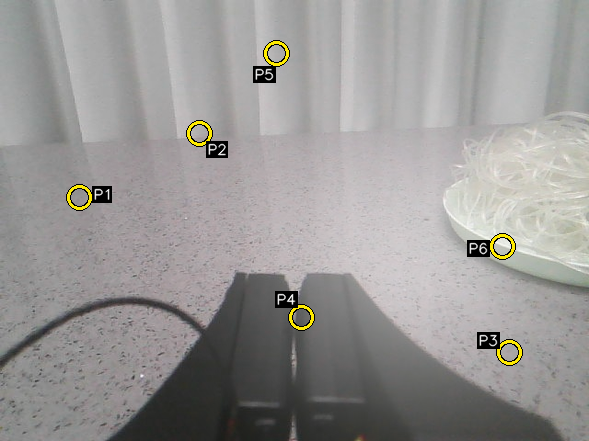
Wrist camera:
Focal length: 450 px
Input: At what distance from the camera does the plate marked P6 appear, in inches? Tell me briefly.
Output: Roughly 11.6 inches.
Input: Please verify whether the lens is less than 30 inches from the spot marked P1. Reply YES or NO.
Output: YES
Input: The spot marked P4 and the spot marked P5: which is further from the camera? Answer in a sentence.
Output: The spot marked P5, it's more distant.
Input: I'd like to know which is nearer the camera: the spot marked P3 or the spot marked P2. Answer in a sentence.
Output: That's the spot marked P3.
